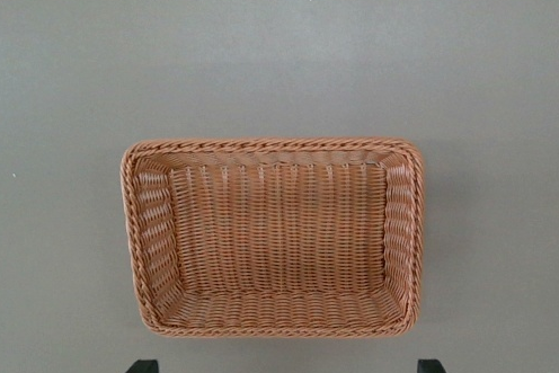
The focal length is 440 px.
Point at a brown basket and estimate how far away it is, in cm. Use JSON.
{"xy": [262, 238], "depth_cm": 56.3}
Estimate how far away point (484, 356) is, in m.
0.596
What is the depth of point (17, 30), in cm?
51.2
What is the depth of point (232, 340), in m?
0.595
